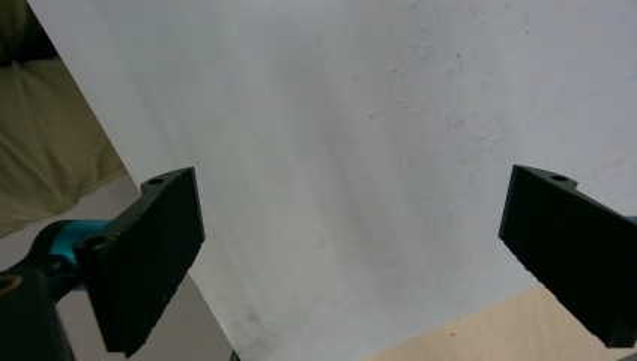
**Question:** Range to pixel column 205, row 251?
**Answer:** ~23.5 cm.

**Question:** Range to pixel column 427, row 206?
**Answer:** ~23.3 cm.

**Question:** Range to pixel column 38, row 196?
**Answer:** ~33.1 cm.

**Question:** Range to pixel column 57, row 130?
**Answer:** ~32.1 cm.

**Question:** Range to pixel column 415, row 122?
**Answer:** ~22.2 cm.

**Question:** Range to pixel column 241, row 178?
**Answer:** ~22.6 cm.

